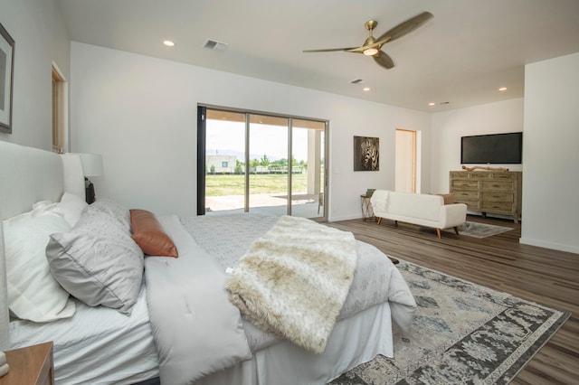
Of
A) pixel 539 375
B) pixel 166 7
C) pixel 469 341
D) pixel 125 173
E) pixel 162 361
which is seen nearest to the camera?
pixel 162 361

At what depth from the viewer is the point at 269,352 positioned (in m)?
1.36

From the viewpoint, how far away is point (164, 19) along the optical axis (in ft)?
9.87

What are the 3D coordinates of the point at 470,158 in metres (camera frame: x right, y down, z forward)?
(4.67, -0.87, 7.06)

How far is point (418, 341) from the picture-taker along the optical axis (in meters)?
1.88

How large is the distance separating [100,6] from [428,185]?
7.96 m

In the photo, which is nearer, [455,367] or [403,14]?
[455,367]

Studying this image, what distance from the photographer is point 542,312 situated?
7.34 feet

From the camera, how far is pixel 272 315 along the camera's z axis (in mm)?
1222

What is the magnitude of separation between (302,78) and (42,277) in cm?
469

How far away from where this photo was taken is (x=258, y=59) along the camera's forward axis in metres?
4.06

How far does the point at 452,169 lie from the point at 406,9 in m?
5.84

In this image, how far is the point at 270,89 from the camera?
5.11 metres

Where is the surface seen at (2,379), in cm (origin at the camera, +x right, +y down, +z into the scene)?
(-65, 42, 62)

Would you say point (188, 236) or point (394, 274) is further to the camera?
point (188, 236)

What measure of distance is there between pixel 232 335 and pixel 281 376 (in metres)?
0.44

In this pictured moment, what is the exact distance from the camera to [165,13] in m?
2.88

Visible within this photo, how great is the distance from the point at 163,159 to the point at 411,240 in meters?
4.14

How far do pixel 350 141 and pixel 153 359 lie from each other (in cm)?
579

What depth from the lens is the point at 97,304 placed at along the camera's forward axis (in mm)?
1116

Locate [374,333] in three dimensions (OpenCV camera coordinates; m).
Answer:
(0.55, 0.91, 1.76)

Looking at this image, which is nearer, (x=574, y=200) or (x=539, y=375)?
(x=539, y=375)

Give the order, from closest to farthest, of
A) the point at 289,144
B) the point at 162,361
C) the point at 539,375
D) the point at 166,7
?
the point at 162,361 < the point at 539,375 < the point at 166,7 < the point at 289,144
